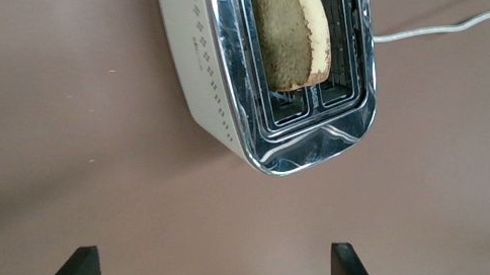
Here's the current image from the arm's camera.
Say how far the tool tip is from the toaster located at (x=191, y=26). 23.4 centimeters.
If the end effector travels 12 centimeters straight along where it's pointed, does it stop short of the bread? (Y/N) Y.
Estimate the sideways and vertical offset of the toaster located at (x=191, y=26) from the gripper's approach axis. 3.3 centimeters left, 11.1 centimeters up.
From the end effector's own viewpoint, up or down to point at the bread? Up.
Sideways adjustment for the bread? 4.9 centimeters right.
